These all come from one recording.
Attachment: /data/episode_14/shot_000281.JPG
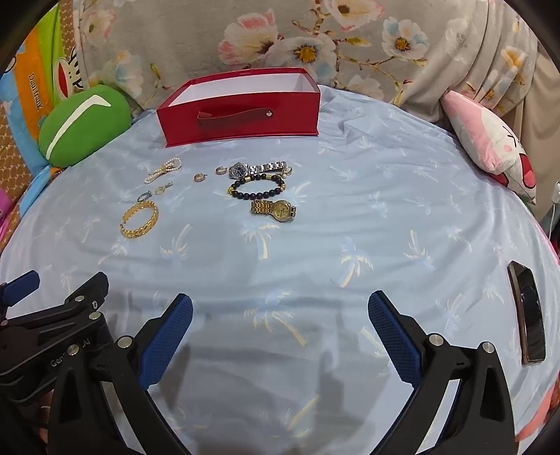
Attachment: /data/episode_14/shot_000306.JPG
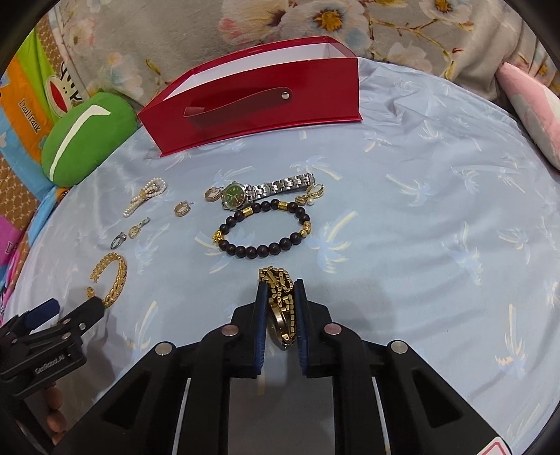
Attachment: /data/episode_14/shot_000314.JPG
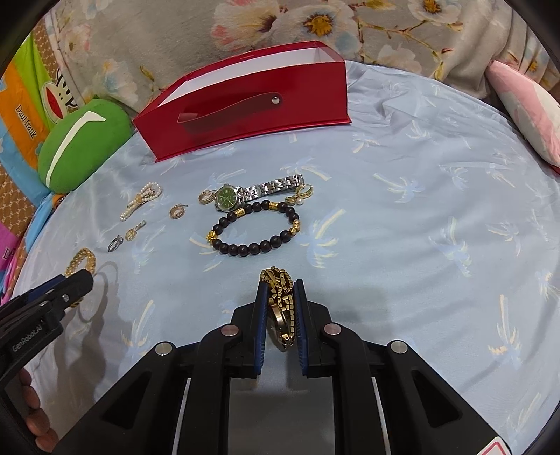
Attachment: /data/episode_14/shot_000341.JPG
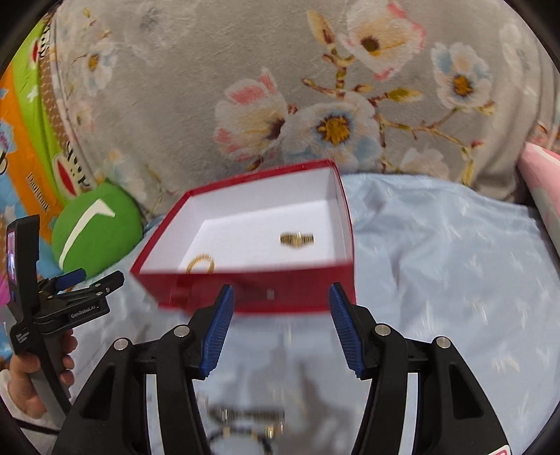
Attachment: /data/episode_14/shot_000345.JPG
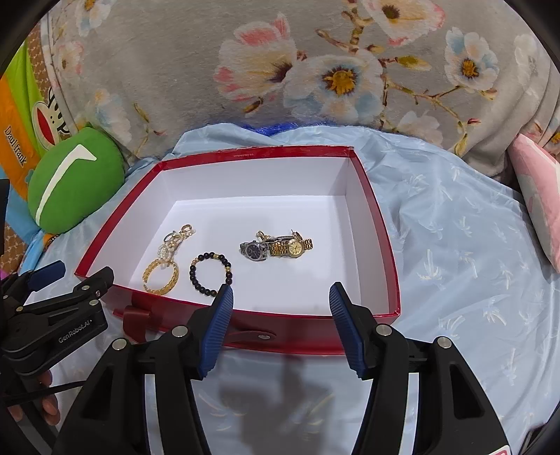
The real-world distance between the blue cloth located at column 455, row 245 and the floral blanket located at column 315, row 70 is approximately 402 mm.
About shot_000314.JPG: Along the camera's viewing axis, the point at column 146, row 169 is 306 mm out.
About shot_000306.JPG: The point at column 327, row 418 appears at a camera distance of 78 mm.
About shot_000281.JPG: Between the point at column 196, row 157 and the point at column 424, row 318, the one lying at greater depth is the point at column 196, row 157.
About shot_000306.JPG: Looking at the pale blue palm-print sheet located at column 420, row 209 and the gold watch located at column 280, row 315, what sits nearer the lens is the gold watch.
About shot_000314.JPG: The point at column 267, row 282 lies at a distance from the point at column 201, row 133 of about 259 mm.
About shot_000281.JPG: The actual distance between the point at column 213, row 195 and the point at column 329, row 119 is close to 381 mm.
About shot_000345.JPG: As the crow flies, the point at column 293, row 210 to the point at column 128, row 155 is 555 mm.
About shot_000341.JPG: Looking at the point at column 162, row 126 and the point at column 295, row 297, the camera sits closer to the point at column 295, row 297.
